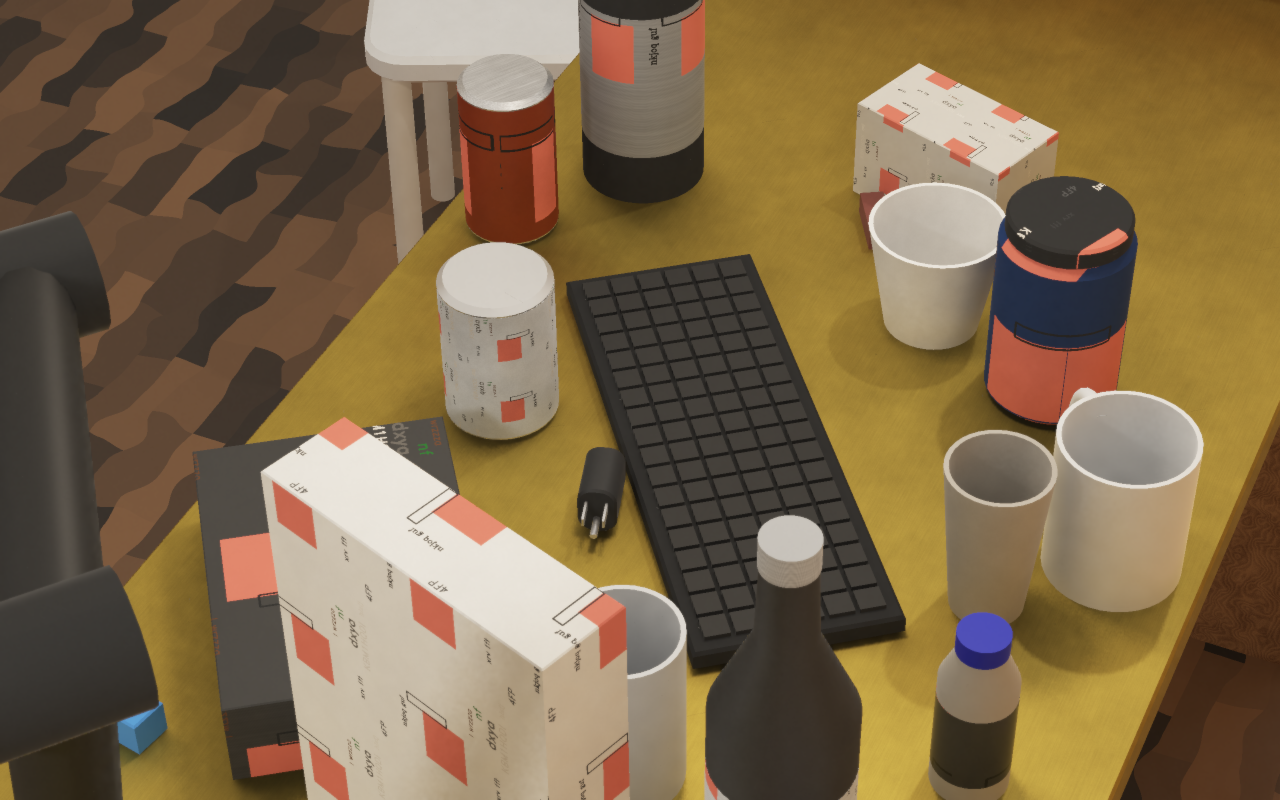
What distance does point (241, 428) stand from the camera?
278.9cm

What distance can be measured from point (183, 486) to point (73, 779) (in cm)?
180.0

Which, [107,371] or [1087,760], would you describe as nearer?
[1087,760]

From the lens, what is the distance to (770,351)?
5.691 ft

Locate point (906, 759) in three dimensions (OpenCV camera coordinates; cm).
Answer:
(15.1, 20.4, 149.3)

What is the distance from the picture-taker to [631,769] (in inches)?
56.57

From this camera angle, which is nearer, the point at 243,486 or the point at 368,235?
the point at 243,486

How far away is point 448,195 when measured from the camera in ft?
10.103

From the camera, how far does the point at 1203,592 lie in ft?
5.261

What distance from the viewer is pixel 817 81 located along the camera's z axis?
6.549ft

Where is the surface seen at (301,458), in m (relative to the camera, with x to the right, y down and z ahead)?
(-0.161, 0.028, 1.252)

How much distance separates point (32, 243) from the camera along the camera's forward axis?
110.1 centimetres

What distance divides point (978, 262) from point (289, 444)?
0.457m

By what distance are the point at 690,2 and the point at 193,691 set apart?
58.7cm

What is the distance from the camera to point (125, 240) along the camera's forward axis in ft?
9.951

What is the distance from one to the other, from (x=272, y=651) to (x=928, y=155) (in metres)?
0.611

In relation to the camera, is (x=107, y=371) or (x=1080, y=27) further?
(x=107, y=371)

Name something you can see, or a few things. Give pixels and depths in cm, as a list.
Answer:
- can (498, 340): 163.7 cm
- mug (1114, 522): 153.0 cm
